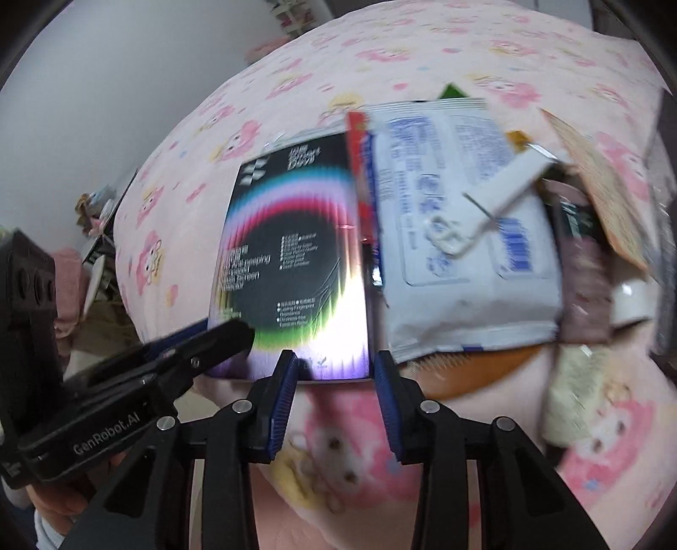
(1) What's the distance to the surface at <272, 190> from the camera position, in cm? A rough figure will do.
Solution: Around 17 cm.
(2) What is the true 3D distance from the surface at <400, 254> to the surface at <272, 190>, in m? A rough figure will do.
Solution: Around 0.11 m.
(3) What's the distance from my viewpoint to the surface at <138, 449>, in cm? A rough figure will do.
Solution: Around 5 cm.
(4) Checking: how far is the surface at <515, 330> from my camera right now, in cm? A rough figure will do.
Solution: Around 10 cm.
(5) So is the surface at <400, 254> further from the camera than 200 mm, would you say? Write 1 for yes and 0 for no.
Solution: 0
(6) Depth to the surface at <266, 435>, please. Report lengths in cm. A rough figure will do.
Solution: Around 7 cm.
